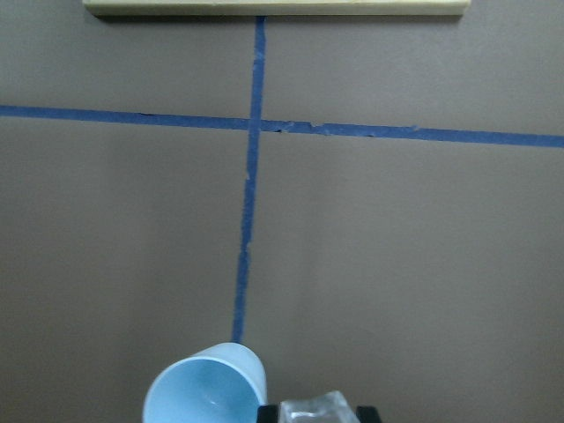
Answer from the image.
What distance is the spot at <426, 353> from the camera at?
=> 33 cm
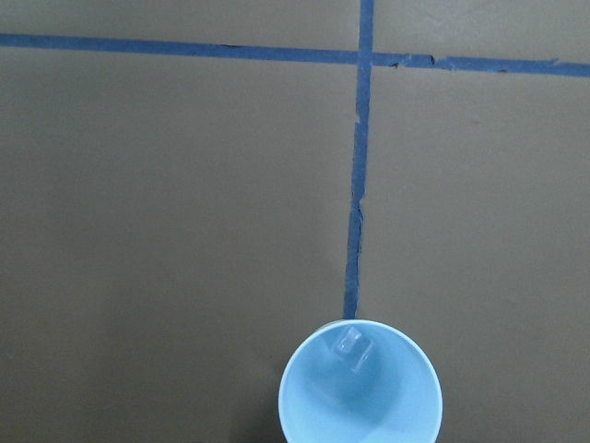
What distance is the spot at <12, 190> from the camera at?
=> 30 cm
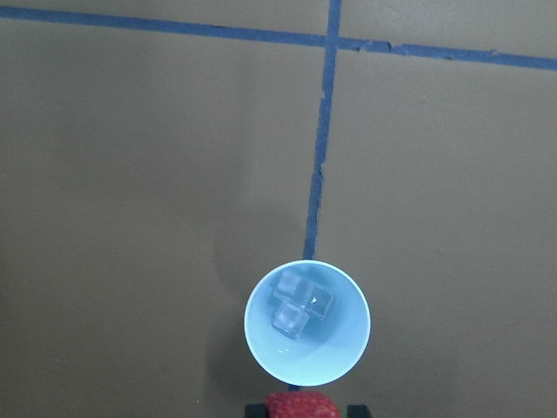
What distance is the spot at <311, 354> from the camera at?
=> 29 cm
